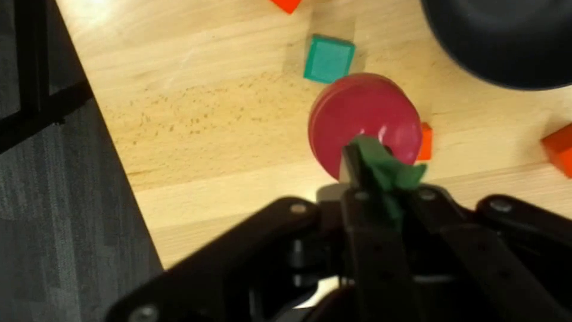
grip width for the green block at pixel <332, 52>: 3.3 cm
